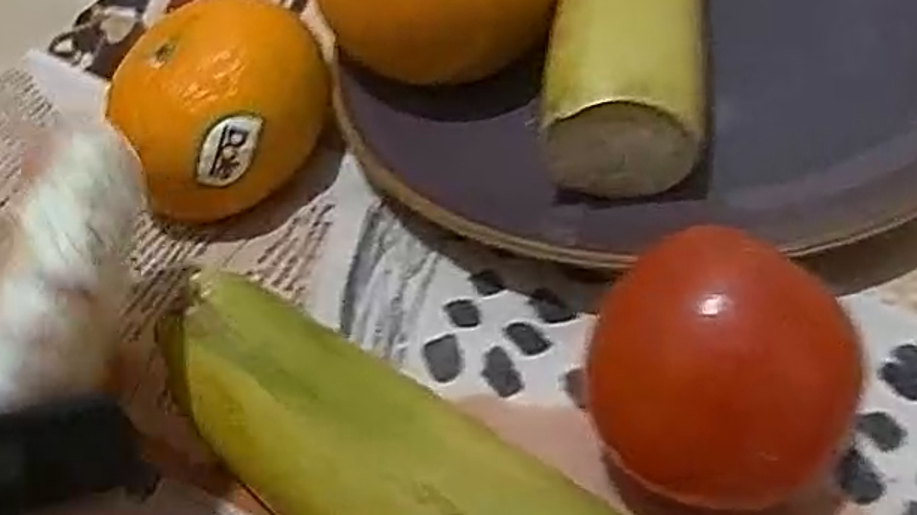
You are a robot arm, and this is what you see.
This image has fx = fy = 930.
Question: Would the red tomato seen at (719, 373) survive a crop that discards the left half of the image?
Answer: yes

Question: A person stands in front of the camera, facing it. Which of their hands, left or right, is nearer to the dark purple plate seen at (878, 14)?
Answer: left

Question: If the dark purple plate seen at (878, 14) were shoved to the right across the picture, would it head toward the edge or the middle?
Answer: the edge

